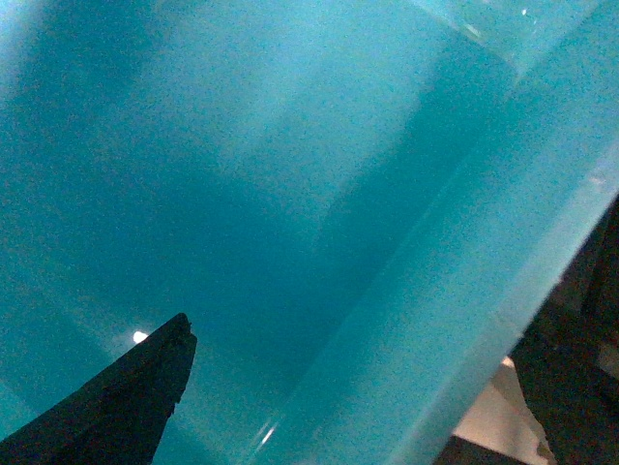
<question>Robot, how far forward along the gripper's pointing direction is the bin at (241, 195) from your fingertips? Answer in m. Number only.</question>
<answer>0.07</answer>
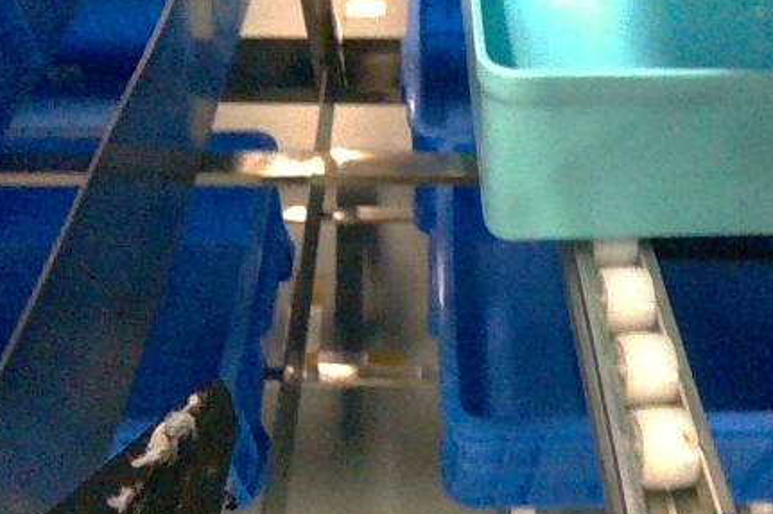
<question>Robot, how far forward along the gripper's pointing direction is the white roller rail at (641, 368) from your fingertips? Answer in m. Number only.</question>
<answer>0.15</answer>
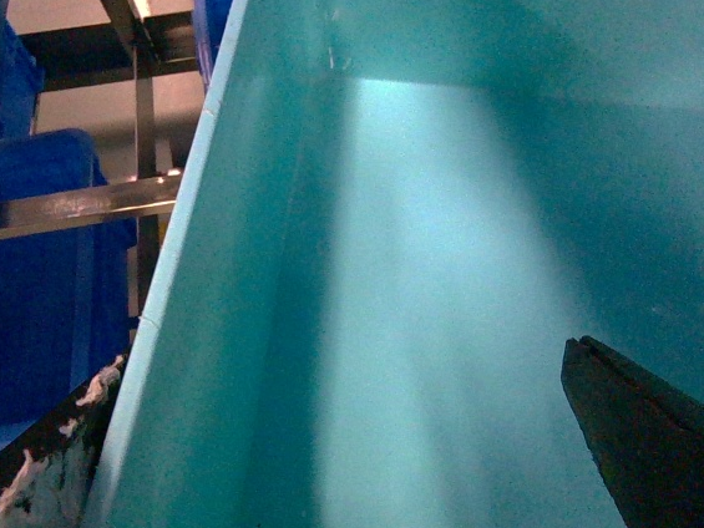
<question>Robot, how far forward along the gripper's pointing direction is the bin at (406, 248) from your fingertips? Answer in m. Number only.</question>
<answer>0.11</answer>
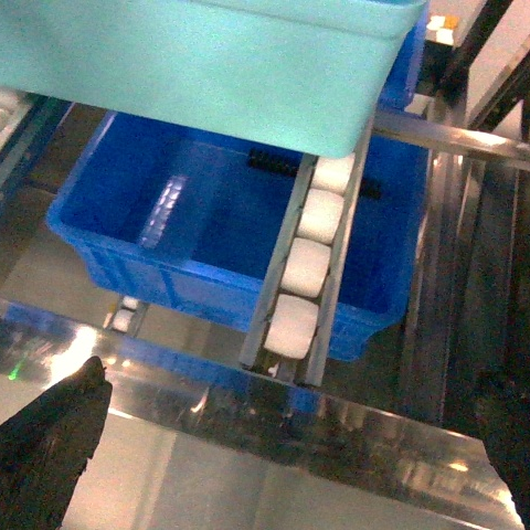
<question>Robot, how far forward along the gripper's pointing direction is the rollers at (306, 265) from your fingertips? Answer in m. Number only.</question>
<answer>0.14</answer>
